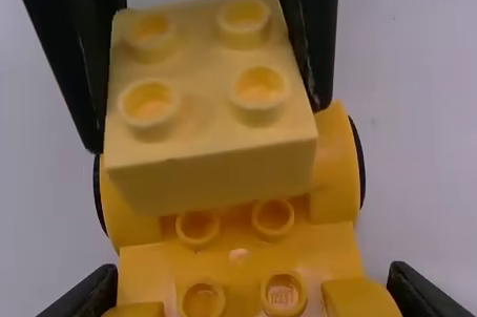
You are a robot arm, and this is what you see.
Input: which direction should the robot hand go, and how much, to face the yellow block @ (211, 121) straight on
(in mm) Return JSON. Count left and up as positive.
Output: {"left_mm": 7, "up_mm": 46}
